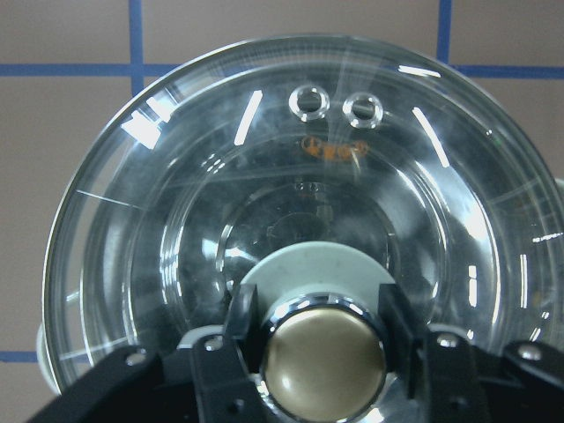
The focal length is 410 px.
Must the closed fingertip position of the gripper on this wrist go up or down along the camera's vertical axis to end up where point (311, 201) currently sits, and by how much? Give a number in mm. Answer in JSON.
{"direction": "up", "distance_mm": 43}

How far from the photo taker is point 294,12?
0.310 metres

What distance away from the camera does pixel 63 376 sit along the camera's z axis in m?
0.175

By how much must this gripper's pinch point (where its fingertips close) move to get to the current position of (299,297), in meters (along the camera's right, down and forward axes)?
(-0.008, -0.011, -0.030)

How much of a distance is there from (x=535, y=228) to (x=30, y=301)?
356 mm

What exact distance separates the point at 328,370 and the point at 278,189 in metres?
0.086

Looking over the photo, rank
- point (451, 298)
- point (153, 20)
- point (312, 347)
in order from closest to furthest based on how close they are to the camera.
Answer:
1. point (312, 347)
2. point (451, 298)
3. point (153, 20)

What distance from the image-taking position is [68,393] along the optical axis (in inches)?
3.57

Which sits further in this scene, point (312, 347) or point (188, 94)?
point (188, 94)

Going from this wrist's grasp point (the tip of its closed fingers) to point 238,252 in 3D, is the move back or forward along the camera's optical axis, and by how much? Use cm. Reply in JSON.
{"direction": "forward", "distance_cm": 2.3}

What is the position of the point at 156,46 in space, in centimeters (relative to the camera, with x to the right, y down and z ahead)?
(-10.1, -12.4, 31.2)

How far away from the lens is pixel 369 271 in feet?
0.469

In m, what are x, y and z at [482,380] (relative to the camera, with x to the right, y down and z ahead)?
(0.046, 0.040, 0.097)

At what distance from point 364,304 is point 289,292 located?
25 millimetres

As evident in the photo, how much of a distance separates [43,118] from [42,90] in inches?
0.84

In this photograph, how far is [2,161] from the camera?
321 mm

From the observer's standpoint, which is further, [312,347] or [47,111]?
[47,111]

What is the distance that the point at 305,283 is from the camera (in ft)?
0.456

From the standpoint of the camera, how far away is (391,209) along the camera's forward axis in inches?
7.29

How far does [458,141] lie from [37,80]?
0.308 meters

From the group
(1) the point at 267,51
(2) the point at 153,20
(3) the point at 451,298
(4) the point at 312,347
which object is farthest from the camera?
(2) the point at 153,20

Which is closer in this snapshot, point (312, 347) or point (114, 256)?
point (312, 347)

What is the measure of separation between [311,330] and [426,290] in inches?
3.49

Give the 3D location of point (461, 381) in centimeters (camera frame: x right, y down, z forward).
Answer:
(3.7, 3.7, 8.9)

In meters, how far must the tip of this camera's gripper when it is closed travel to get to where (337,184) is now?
0.057

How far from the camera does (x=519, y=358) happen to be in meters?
0.102

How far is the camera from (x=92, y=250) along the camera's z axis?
0.172 meters
